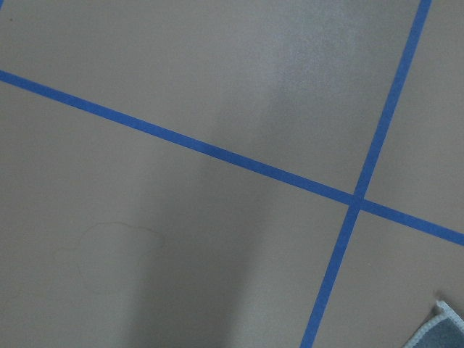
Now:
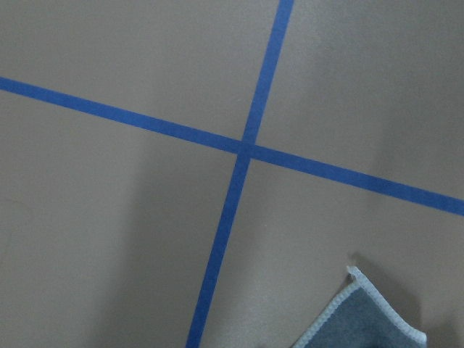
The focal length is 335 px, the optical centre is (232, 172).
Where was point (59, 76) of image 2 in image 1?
[199, 129]
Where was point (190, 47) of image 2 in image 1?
[314, 118]
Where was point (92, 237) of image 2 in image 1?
[217, 267]
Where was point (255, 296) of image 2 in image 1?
[357, 324]
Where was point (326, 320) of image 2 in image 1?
[415, 344]
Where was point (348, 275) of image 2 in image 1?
[434, 308]
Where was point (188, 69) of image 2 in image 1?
[311, 135]
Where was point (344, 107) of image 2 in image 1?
[434, 175]
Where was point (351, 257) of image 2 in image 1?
[436, 293]
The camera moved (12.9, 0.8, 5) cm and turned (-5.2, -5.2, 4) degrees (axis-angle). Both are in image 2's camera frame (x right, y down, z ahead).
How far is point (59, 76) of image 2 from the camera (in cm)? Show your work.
In image 1: (199, 129)
Lens distortion: small
Without the rotation = (199, 129) rotated by (5.2, 5.2, -4) degrees = (225, 99)
Shift in x = 225 − 59 = 166 px
Pixels from centre = 225 − 232 = -7 px
Depth = (focal length × move right − pixels from centre × move ahead) ÷ shift = (335 × 12.9 − (-7) × 5) ÷ 166 = (4321.5 − (-35)) ÷ 166 = 4356.5 ÷ 166 = 26.2 cm
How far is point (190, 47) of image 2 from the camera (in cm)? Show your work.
In image 1: (314, 118)
Lens distortion: small
Without the rotation = (314, 118) rotated by (5.2, 5.2, -4) degrees = (344, 77)
Shift in x = 344 − 190 = 154 px
Pixels from centre = 344 − 232 = 112 px
Depth = (focal length × move right − pixels from centre × move ahead) ÷ shift = (335 × 12.9 − 112 × 5) ÷ 154 = (4321.5 − 560) ÷ 154 = 3761.5 ÷ 154 = 24.4 cm
